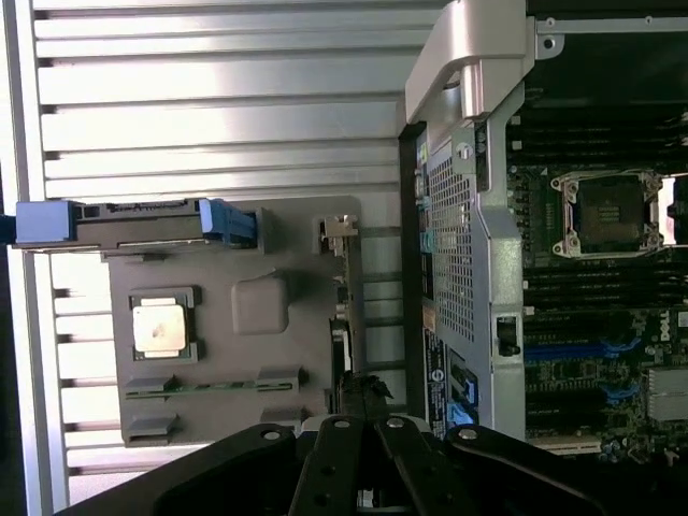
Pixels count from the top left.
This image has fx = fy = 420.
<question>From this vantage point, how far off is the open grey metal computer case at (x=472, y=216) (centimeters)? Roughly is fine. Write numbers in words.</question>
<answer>twenty-three centimetres</answer>
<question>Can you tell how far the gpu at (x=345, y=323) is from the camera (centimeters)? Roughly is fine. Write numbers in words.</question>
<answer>thirty centimetres</answer>
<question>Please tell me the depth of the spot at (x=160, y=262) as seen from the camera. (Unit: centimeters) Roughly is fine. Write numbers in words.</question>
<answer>thirty-six centimetres</answer>
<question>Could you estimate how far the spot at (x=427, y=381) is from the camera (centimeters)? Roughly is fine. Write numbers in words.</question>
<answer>thirty-six centimetres</answer>
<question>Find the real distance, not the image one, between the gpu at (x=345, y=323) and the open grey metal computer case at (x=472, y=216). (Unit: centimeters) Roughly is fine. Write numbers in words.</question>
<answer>twelve centimetres</answer>
